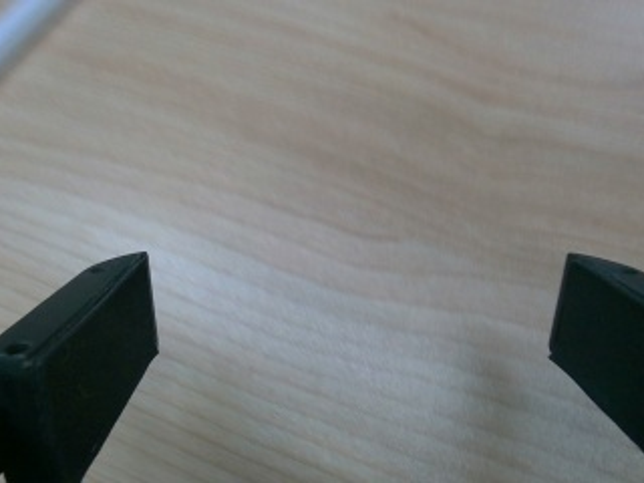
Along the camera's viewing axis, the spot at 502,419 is 0.110 metres out.
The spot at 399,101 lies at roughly 0.155 metres from the camera.
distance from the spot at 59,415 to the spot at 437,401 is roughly 0.086 metres
